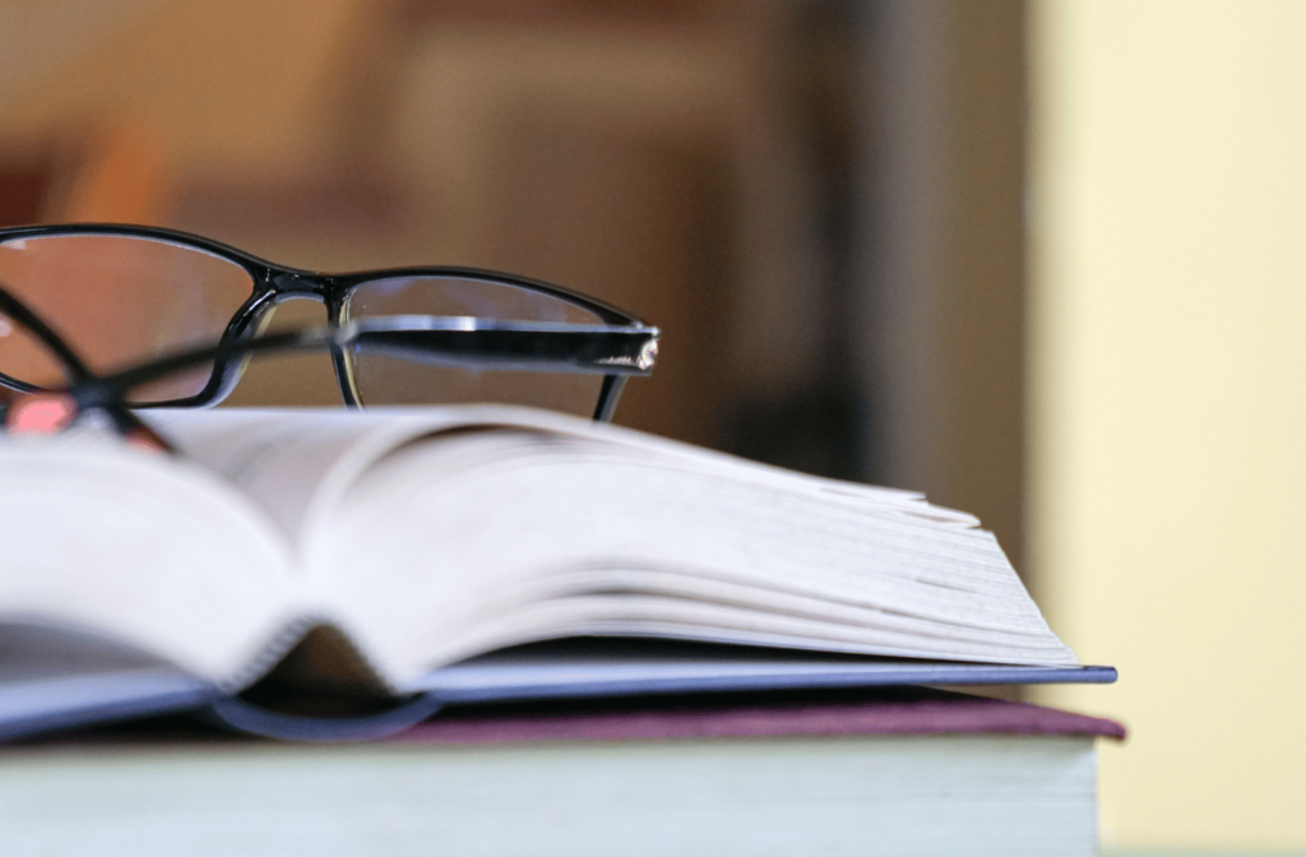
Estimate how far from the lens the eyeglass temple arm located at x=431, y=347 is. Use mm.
264 millimeters
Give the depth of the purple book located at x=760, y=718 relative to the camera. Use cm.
25.4 centimeters
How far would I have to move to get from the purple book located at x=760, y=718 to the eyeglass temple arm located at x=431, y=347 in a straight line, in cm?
8.5 centimeters
